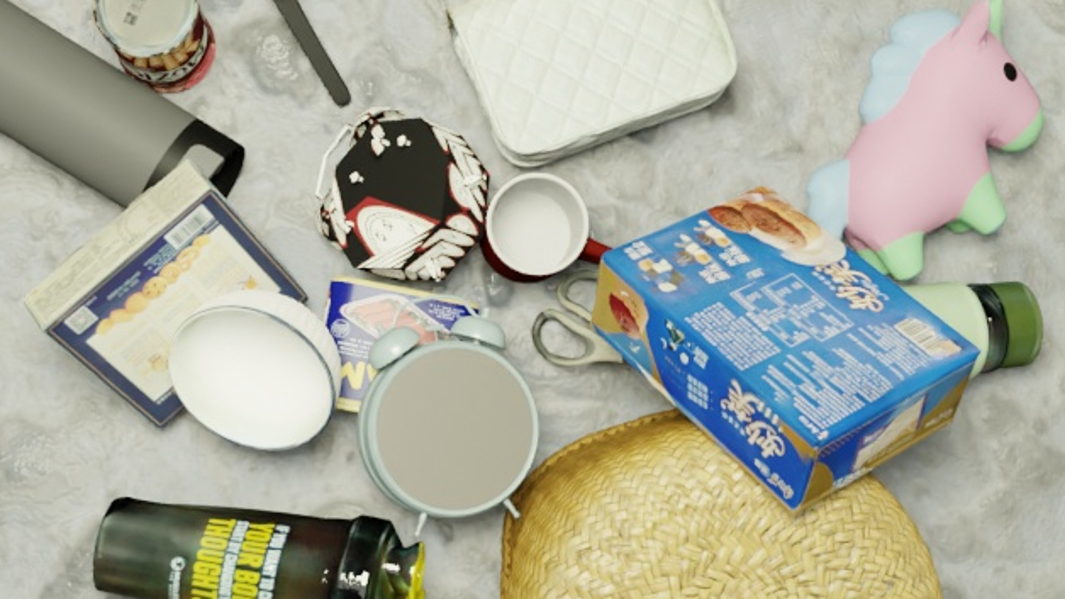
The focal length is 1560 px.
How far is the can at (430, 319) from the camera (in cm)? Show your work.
Opposite edges: (326, 311), (478, 311)
Physical size ≈ 10.9 cm
Apparent size = 478 − 326 = 152 px
Depth = focal length × physical size / apparent size = 1560 × 10.9 / 152 = 111.9 cm
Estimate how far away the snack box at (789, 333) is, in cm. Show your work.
Opposite edges: (664, 227), (908, 446)
Physical size ≈ 21.6 cm
Apparent size = √((908 − 664)² + (446 − 227)²) = 328 px
Depth = focal length × physical size / apparent size = 1560 × 21.6 / 328 = 102.7 cm
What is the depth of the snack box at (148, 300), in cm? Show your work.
Opposite edges: (88, 369), (246, 226)
Physical size ≈ 14.7 cm
Apparent size = √((246 − 88)² + (369 − 226)²) = 213 px
Depth = focal length × physical size / apparent size = 1560 × 14.7 / 213 = 107.7 cm
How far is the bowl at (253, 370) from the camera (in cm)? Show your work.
Opposite edges: (168, 365), (340, 365)
Physical size ≈ 11.8 cm
Apparent size = 340 − 168 = 172 px
Depth = focal length × physical size / apparent size = 1560 × 11.8 / 172 = 107.0 cm
